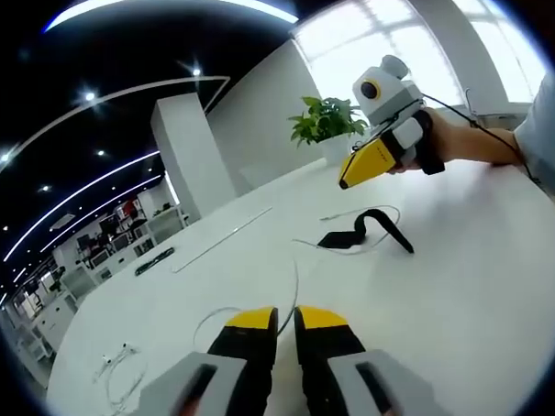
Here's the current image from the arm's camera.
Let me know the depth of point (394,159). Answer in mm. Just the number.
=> 144
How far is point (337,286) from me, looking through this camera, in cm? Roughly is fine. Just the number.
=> 14
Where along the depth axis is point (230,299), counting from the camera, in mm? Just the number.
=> 172
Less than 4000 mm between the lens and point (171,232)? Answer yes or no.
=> yes
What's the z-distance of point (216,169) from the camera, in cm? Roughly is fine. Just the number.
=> 286
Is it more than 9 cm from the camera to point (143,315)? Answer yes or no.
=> yes
